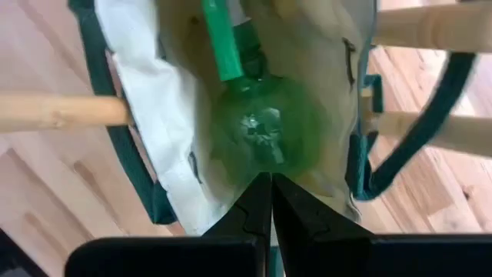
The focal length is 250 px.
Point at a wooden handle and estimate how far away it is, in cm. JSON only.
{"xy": [34, 111], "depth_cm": 9.8}
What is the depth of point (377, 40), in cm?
11.9
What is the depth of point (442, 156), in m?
0.265
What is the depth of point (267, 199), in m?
0.078
